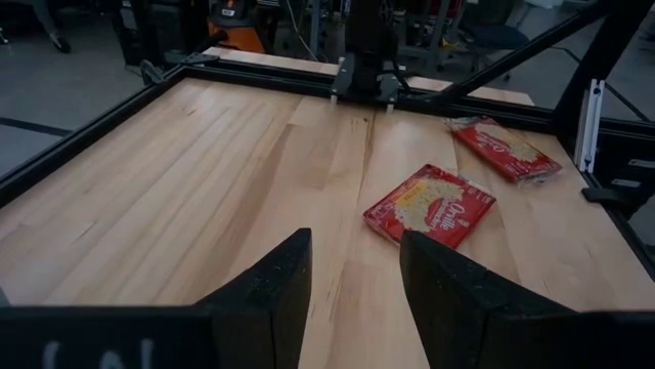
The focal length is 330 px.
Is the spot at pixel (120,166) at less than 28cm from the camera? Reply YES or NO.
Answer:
NO
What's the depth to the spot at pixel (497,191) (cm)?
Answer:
48.0cm
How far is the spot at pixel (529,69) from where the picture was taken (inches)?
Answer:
141.2in
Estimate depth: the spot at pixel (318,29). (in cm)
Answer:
323.7cm
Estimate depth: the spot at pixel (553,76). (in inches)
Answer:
136.7in
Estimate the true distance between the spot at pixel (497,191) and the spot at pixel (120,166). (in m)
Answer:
0.533m
